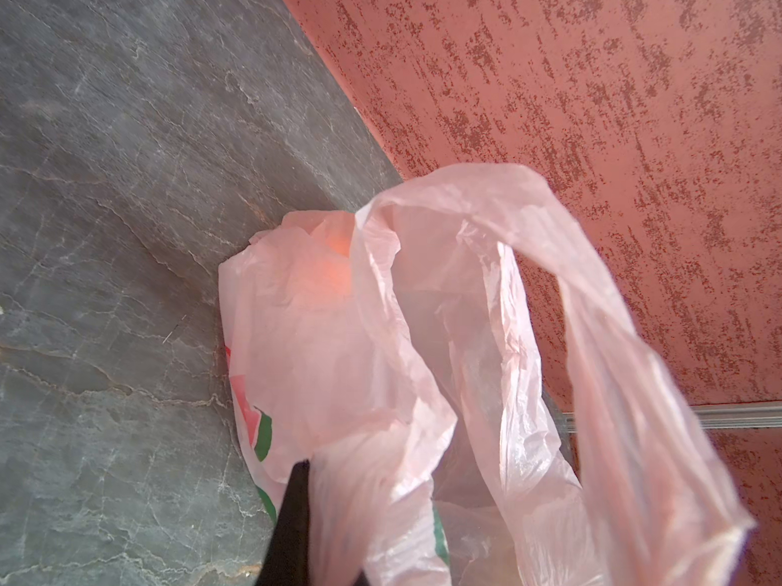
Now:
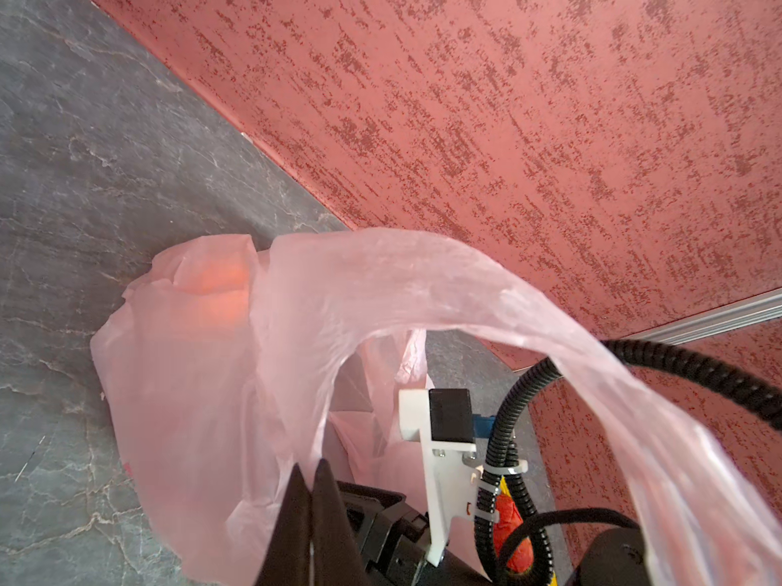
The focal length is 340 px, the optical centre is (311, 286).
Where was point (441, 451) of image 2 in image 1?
moved
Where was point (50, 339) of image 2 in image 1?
[197, 235]
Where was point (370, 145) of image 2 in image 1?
[477, 143]
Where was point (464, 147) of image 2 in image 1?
[576, 163]
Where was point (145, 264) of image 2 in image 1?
[270, 198]
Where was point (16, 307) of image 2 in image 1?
[176, 200]
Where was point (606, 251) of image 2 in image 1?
[704, 305]
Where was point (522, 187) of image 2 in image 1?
[627, 217]
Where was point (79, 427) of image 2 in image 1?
[210, 317]
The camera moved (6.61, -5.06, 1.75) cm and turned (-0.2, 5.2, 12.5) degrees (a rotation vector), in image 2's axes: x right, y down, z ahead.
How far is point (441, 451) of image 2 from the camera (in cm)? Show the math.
Same point in image 1: it moved, so can't triangulate
Depth ≈ 21.0 cm
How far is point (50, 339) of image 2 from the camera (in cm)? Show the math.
Same point in image 1: (197, 235)
Lens distortion: small
Without the rotation = (197, 235) rotated by (0.2, -5.2, -12.5) degrees = (153, 262)
Parallax in x = 153 − 50 = 103 px
Pixels from centre = 153 − 311 = -158 px
Depth = (focal length × move right − pixels from centre × move ahead) / parallax = (340 × 6.61 − (-158) × 1.75) / 103 = (2247.4 − (-276.5)) / 103 = 2523.9 / 103 = 24.5 cm
